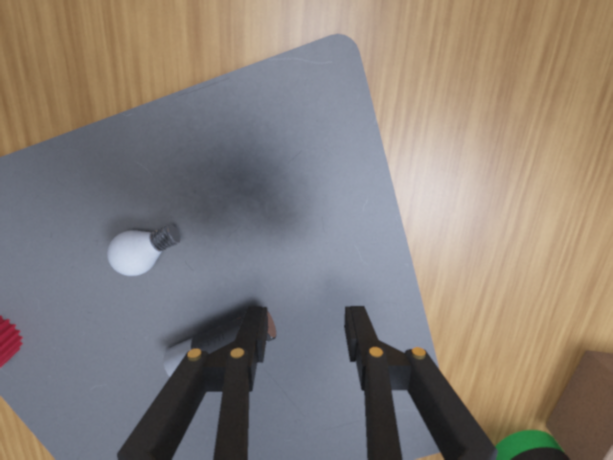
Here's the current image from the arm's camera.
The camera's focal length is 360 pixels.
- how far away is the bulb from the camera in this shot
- About 19.4 cm.
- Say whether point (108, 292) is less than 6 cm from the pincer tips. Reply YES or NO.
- NO.
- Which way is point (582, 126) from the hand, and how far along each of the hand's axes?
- 15.6 cm right, 7.5 cm up, 7.4 cm forward.
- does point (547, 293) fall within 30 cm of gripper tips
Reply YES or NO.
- YES.
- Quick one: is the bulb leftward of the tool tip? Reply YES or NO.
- YES.
